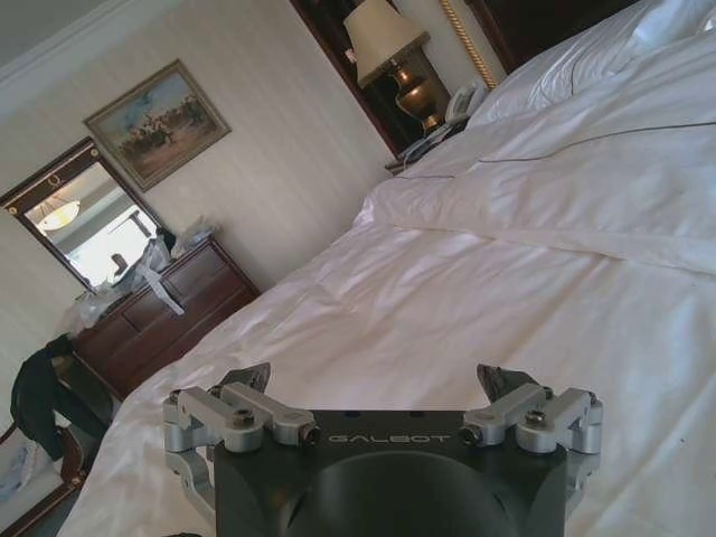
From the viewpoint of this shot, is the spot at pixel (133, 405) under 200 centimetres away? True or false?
True.

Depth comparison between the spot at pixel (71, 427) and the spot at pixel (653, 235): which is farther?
The spot at pixel (71, 427).

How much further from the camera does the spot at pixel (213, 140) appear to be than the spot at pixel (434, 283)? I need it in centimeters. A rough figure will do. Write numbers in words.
Two hundred fifty-six centimetres.

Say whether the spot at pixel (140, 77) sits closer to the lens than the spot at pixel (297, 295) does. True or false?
False.

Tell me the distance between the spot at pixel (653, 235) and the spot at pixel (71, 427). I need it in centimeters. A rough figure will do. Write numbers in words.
Three hundred five centimetres.

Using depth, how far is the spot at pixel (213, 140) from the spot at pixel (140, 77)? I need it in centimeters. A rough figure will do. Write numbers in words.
Sixty-four centimetres.

